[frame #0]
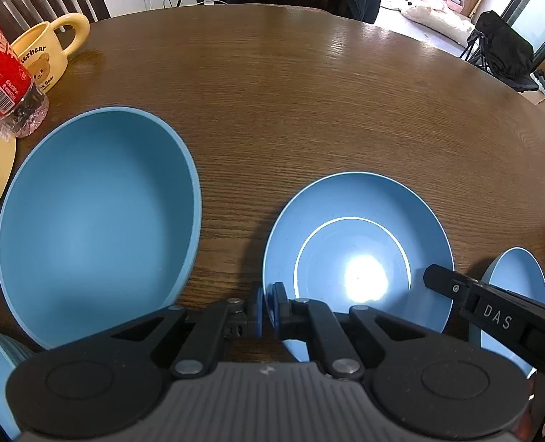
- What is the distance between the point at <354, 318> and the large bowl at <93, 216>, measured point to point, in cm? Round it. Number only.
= 19
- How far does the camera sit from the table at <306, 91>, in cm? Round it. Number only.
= 24
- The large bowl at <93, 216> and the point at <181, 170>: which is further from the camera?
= large bowl at <93, 216>
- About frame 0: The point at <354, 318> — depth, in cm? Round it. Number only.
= 9
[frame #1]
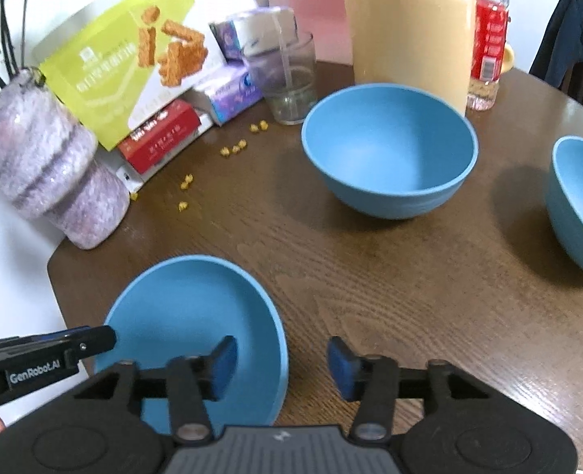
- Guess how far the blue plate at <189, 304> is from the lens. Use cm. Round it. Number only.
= 19
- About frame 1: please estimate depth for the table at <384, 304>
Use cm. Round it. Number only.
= 23
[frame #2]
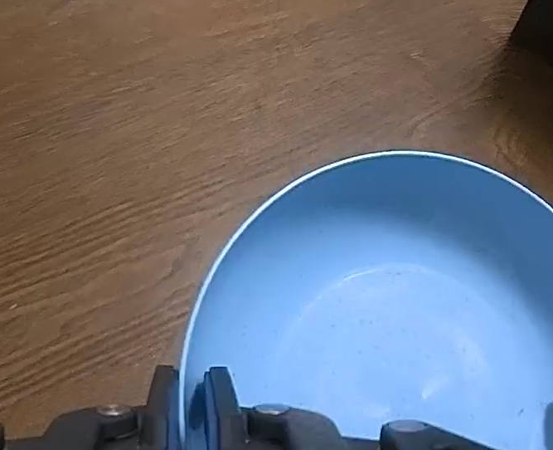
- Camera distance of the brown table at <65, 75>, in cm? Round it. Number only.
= 38
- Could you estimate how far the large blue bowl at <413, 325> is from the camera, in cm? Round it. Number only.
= 19
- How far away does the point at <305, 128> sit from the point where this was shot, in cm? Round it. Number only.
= 38
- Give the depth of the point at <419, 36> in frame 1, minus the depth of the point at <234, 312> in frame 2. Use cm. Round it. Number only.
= 4
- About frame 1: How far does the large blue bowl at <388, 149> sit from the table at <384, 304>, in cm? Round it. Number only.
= 16
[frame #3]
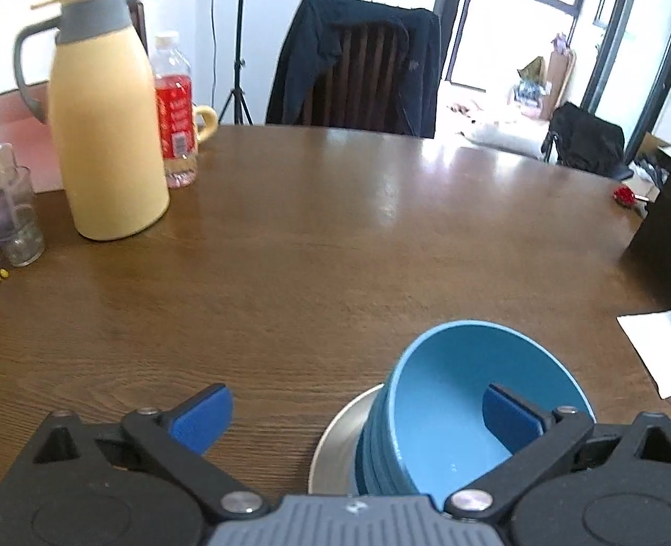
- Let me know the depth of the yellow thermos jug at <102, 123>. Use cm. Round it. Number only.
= 35
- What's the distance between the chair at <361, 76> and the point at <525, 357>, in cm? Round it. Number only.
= 121
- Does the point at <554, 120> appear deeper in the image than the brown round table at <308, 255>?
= yes
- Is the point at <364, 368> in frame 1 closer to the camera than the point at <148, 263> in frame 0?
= yes
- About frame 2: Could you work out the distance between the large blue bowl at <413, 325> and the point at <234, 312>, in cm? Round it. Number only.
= 6
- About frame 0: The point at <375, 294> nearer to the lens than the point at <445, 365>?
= no
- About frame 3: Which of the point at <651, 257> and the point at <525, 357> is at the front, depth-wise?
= point at <525, 357>
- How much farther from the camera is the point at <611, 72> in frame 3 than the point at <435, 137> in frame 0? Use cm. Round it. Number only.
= 160
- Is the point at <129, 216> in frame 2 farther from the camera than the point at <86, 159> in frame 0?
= yes
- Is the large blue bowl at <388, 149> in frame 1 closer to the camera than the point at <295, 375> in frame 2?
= no
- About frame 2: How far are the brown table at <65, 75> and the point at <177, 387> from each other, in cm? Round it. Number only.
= 30
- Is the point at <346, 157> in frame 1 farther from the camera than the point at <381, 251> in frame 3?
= no
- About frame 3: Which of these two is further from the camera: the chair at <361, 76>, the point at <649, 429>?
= chair at <361, 76>
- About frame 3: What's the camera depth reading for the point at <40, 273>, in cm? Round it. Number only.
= 39
